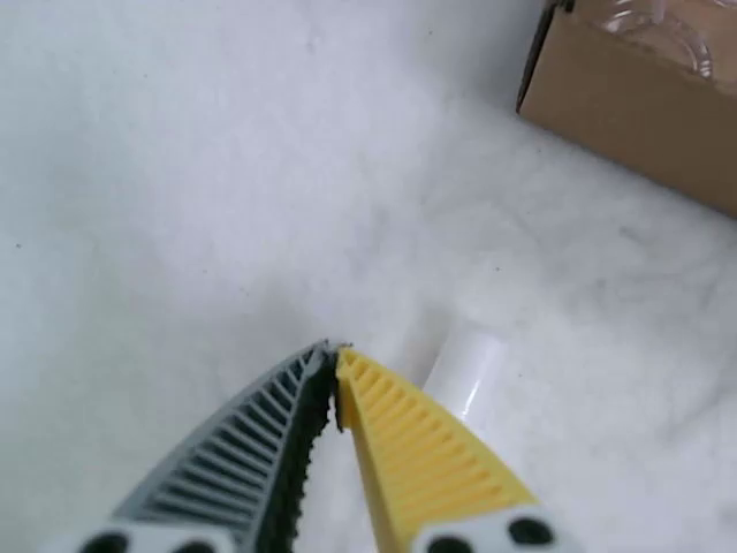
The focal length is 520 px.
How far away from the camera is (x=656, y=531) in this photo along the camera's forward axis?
0.149 metres

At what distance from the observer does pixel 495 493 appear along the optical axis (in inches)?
3.50

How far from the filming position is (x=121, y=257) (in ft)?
0.660

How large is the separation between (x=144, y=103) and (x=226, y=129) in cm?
3.8

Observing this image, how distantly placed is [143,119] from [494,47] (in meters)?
0.141

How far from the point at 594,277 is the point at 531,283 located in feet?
0.066

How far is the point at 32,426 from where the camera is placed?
19.2 cm

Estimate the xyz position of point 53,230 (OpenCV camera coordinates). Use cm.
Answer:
(-12.6, -2.0, 20.8)

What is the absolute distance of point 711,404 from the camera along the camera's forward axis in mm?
159

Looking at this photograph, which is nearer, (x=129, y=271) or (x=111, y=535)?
(x=111, y=535)

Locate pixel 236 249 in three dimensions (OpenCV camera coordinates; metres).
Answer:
(-0.049, -0.012, 0.194)

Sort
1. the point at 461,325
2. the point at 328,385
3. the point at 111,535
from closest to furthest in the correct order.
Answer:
the point at 111,535 → the point at 328,385 → the point at 461,325

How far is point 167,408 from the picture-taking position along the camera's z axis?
18.5 cm

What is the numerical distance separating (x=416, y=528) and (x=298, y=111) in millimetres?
164

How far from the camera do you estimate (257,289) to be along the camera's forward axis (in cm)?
18.9

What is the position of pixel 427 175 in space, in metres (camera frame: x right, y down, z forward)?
(0.022, -0.039, 0.192)

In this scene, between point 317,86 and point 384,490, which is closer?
point 384,490

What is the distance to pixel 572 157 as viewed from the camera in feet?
0.595

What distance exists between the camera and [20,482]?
189mm

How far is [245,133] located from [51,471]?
0.472ft

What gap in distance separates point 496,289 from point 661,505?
0.079m

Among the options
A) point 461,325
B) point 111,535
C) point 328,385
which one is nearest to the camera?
point 111,535

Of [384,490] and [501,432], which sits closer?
[384,490]
